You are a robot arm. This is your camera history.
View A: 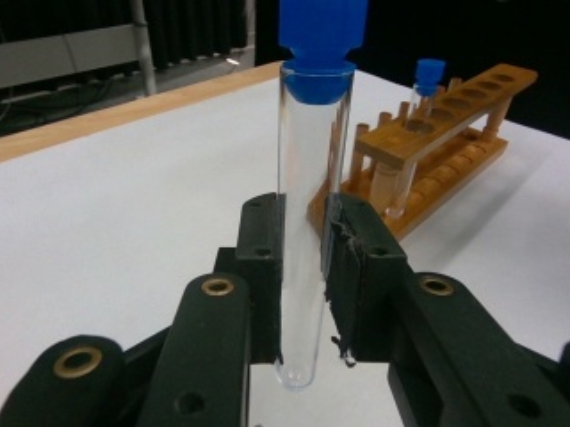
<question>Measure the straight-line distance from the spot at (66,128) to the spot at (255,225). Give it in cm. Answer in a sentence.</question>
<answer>Measured in 3D, the distance from the spot at (66,128) to the spot at (255,225) is 44.7 cm.</answer>
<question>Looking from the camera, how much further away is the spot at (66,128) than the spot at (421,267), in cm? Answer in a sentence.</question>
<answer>The difference in camera distance, the spot at (66,128) minus the spot at (421,267), is 16.3 cm.</answer>
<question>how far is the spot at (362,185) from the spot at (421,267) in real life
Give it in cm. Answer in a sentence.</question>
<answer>The direct distance between the spot at (421,267) and the spot at (362,185) works out to 8.4 cm.</answer>
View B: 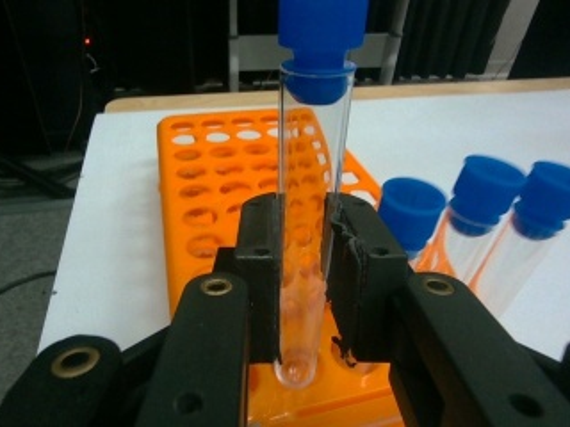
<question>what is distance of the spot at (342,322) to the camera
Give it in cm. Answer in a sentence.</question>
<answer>Looking through the camera, the spot at (342,322) is about 8.3 cm away.</answer>
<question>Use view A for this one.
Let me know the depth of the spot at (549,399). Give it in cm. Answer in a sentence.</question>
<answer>Seen from the camera, the spot at (549,399) lies at a depth of 4.9 cm.</answer>
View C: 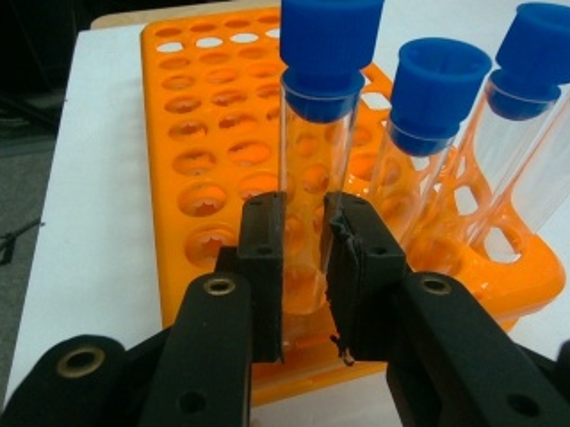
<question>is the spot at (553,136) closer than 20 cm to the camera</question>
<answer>yep</answer>
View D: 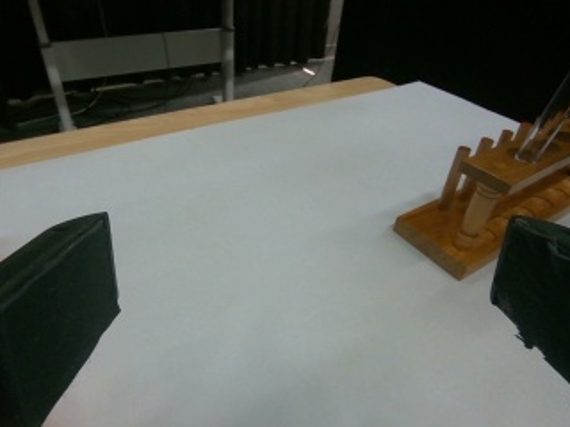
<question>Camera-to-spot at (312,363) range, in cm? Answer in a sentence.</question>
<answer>The range from the camera to the spot at (312,363) is 22.6 cm.</answer>
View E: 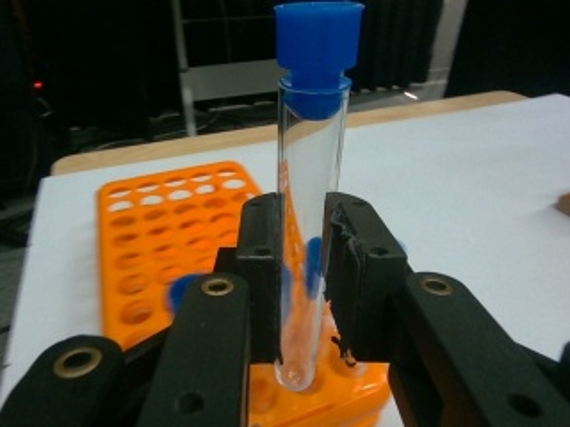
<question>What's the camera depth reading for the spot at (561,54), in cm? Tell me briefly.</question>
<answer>The depth at the spot at (561,54) is 118.0 cm.</answer>
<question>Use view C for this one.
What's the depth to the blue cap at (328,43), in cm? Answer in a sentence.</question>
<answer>Along the camera's viewing axis, the blue cap at (328,43) is 6.0 cm out.</answer>
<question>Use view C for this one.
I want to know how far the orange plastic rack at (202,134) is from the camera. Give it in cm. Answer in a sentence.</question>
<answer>Looking through the camera, the orange plastic rack at (202,134) is about 17.1 cm away.</answer>
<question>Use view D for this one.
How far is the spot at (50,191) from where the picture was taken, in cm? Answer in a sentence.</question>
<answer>Measured from the camera, the spot at (50,191) is 32.8 cm away.</answer>
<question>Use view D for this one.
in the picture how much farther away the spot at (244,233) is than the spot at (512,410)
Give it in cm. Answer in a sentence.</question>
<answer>The additional distance from the camera to the spot at (244,233), beyond the spot at (512,410), is 9.3 cm.</answer>
